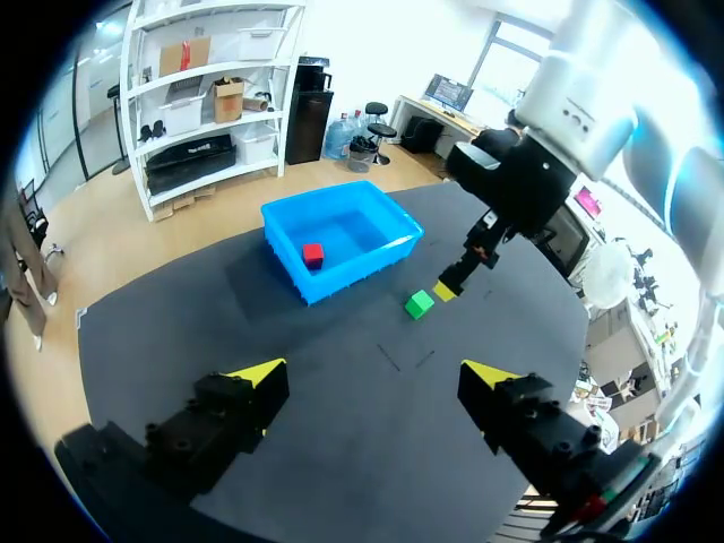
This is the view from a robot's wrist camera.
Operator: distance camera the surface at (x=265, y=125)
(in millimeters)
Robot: about 1462 mm
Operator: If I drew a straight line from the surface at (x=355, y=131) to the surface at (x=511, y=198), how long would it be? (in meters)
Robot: about 2.193 m
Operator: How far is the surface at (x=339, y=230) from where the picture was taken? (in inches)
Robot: about 17.4 in
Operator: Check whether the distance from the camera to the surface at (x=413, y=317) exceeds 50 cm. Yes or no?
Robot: no
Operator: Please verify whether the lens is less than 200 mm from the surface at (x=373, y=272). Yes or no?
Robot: no
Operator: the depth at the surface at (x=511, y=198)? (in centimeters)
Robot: about 16.4 cm
